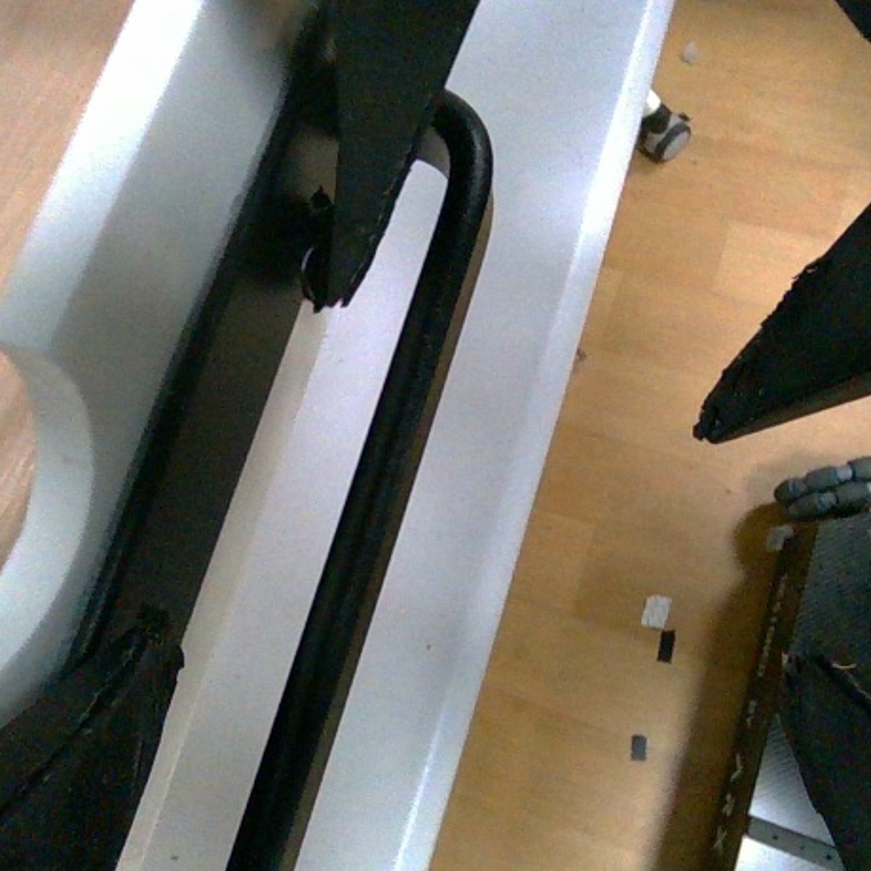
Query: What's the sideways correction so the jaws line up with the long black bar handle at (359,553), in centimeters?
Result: left: 1.4 centimeters
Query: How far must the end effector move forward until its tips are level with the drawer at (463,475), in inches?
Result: 6.3 inches
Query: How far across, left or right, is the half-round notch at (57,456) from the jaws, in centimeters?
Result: left: 5.0 centimeters
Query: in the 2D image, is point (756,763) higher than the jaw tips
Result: no
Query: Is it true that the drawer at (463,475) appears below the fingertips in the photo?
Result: no
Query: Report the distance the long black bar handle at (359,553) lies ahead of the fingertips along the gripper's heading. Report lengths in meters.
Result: 0.008 meters
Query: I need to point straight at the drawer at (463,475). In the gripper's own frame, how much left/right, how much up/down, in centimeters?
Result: right: 1.5 centimeters and down: 7.2 centimeters
